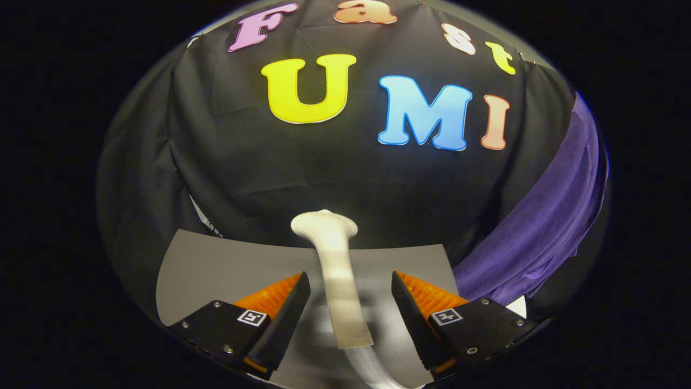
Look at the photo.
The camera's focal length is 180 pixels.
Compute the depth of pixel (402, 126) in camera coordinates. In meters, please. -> Around 0.565 m
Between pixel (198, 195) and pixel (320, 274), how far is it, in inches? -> Around 28.9 in
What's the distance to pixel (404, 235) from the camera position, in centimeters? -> Around 88.0 cm
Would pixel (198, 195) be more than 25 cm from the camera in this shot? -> Yep
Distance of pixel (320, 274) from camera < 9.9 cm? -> Nope
